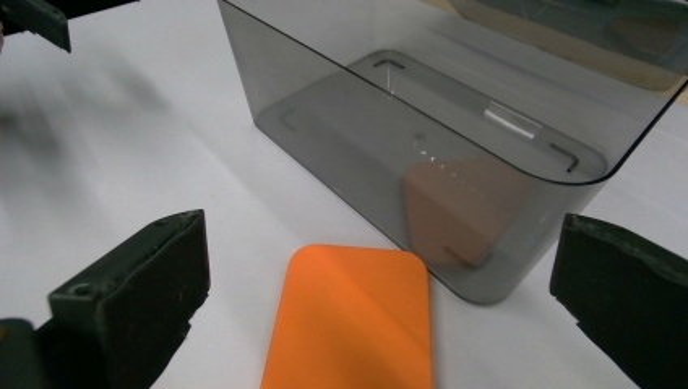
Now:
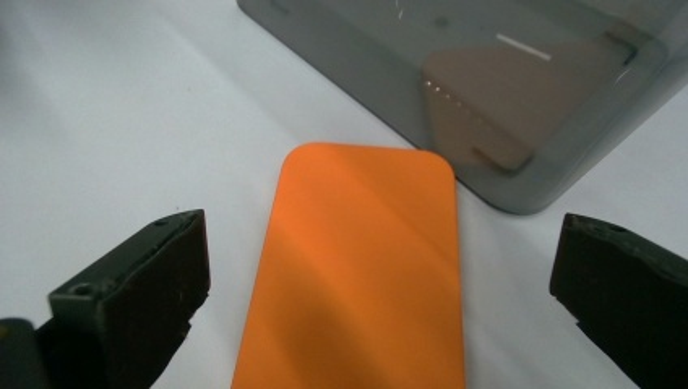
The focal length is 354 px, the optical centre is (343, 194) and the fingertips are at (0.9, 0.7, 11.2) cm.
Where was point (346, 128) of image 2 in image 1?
[341, 232]
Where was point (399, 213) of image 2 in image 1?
[383, 305]
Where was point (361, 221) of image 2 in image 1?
[352, 312]
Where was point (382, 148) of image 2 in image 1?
[369, 249]
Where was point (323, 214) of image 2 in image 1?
[322, 306]
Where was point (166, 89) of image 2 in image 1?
[193, 194]
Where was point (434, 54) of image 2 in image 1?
[413, 165]
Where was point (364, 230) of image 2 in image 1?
[354, 320]
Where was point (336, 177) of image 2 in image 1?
[333, 275]
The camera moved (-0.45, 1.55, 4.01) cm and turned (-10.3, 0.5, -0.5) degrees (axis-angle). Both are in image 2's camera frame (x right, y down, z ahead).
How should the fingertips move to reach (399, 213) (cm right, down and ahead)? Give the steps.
In image 1: (383, 305)
Lens distortion: small
Corrected for the turn = (383, 305) rotated by (10.3, -0.5, 0.5) degrees = (378, 238)
Shift in y = 238 − 213 = 25 px
Pixels from centre = 238 − 194 = 44 px
Depth = (focal length × move down − pixels from centre × move ahead) ÷ shift = (354 × 1.55 − 44 × 4.01) ÷ 25 = (548.7 − 176.44) ÷ 25 = 372.26 ÷ 25 = 14.9 cm
Right of the camera = (x − centre x) × depth ÷ focal length = (399 − 343) × 14.9 ÷ 354 = 2.4 cm
Down from the camera = (y − centre y) × depth ÷ focal length = (213 − 194) × 14.9 ÷ 354 = 0.8 cm
Offset = (right, down, depth) − fingertips = (2.4, 0.8, 14.9) − (0.9, 0.7, 11.2) = (1.5, 0.1, 3.7) cm
Is that point where the fingertips would close? no
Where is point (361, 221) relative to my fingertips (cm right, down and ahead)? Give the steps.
In image 1: (352, 312)
Lens distortion: small
Corrected for the turn = (352, 312) rotated by (10.3, -0.5, 0.5) degrees = (348, 245)
Shift in y = 245 − 221 = 24 px
Pixels from centre = 245 − 194 = 51 px
Depth = (focal length × move down − pixels from centre × move ahead) ÷ shift = (354 × 1.55 − 51 × 4.01) ÷ 24 = (548.7 − 204.51) ÷ 24 = 344.19 ÷ 24 = 14.3 cm
Right of the camera = (x − centre x) × depth ÷ focal length = (361 − 343) × 14.3 ÷ 354 = 0.7 cm
Down from the camera = (y − centre y) × depth ÷ focal length = (221 − 194) × 14.3 ÷ 354 = 1.1 cm
Offset = (right, down, depth) − fingertips = (0.7, 1.1, 14.3) − (0.9, 0.7, 11.2) = (-0.2, 0.4, 3.1) cm
Is that point where the fingertips would close? no
